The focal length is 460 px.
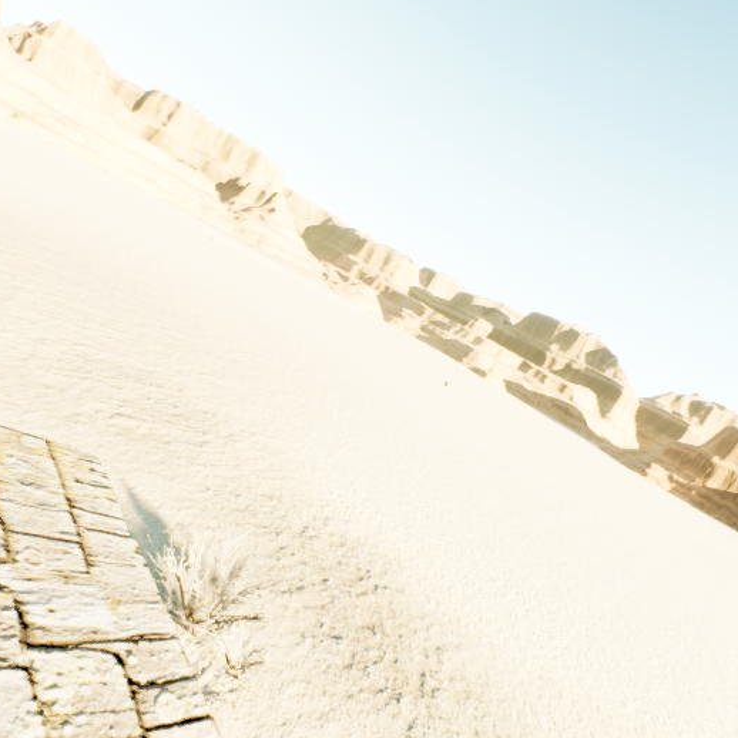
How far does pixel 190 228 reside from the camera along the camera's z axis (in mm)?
66054

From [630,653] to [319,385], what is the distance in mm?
15377

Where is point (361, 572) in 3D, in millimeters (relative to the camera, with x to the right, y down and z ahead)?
(-162, 4239, 9203)

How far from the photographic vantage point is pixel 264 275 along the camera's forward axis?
193 ft

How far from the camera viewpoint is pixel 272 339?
84.8 feet

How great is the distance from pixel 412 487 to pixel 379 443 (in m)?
3.13

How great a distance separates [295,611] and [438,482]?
35.6 ft

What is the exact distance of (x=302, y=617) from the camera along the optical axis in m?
7.19

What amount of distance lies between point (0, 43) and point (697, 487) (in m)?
136

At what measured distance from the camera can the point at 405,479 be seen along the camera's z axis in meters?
15.8

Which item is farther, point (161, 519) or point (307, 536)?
point (307, 536)

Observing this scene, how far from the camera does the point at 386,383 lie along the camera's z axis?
1254 inches

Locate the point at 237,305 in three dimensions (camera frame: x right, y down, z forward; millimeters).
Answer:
(-8515, -3978, 29896)

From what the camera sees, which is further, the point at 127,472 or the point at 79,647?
the point at 127,472

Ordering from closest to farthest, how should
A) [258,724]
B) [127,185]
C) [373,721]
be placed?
[258,724] → [373,721] → [127,185]

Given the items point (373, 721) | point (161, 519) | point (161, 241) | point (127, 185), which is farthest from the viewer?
point (127, 185)

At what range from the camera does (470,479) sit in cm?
2015

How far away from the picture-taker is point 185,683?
178 centimetres

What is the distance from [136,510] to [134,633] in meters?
6.59

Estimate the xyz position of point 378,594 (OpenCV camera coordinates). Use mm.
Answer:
(184, 4509, 8774)

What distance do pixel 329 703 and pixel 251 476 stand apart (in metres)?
5.50

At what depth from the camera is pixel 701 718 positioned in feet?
35.1

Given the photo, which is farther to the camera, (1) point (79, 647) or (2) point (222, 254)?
(2) point (222, 254)
